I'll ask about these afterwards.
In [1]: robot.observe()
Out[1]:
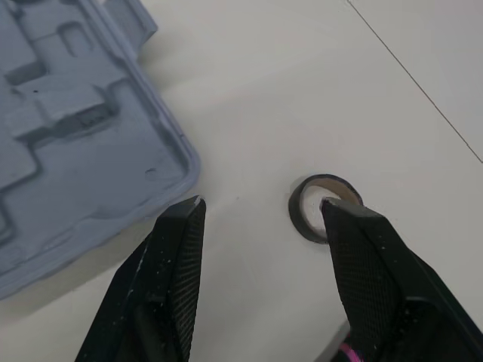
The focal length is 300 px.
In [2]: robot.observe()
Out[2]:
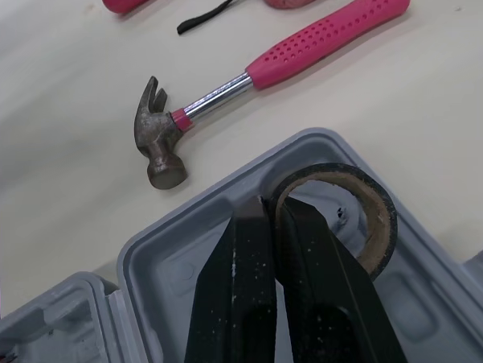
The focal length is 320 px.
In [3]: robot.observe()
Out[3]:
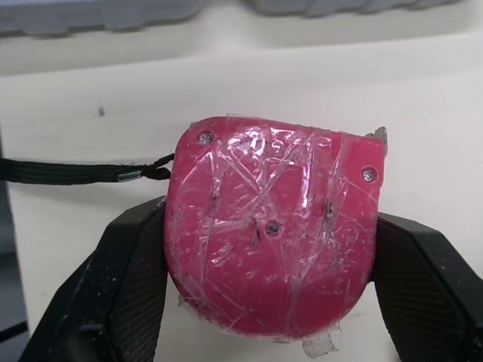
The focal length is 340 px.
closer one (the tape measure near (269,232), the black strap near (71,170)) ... tape measure
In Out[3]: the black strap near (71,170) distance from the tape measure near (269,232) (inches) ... 2.9
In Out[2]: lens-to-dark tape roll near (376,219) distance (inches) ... 3.8
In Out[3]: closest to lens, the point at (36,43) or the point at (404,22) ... point at (36,43)
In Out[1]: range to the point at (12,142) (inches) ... 5.7
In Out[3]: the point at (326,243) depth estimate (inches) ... 3.3
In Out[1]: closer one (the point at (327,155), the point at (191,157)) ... point at (191,157)
